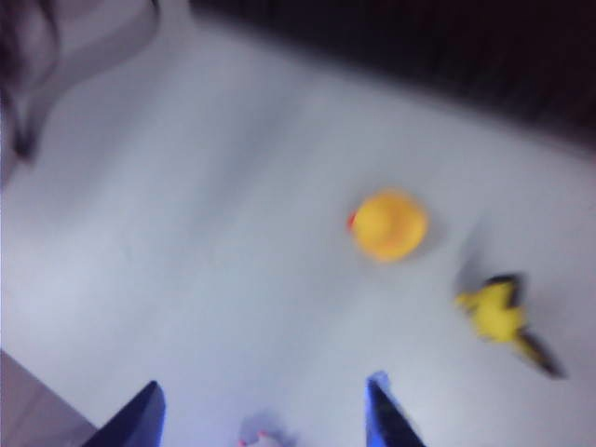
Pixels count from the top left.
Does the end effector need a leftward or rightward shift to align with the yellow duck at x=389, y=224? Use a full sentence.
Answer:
Aligning the TCP with the yellow duck at x=389, y=224 requires a shift to the right.
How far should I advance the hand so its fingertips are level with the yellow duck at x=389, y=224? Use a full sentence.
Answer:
The approach-axis offset between the TCP and the yellow duck at x=389, y=224 is 17.5 cm.
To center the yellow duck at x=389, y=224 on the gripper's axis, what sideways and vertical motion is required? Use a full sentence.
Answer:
The alignment correction needed for the yellow duck at x=389, y=224 in the gripper's frame is 6.2 cm right and 6.5 cm down.
